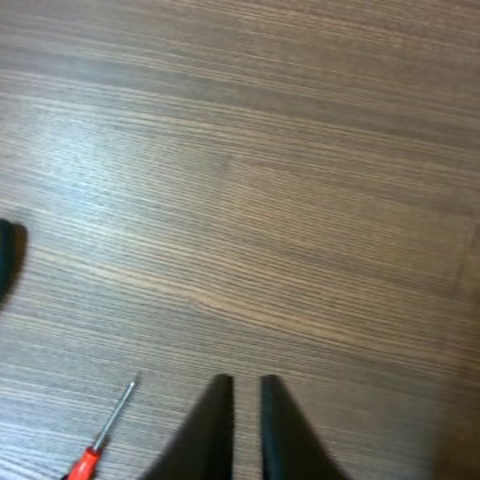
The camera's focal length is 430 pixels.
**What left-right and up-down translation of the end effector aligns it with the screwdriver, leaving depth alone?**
0.097 m left, 0.166 m down

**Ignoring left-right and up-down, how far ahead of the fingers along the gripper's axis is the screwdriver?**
Around 0.113 m

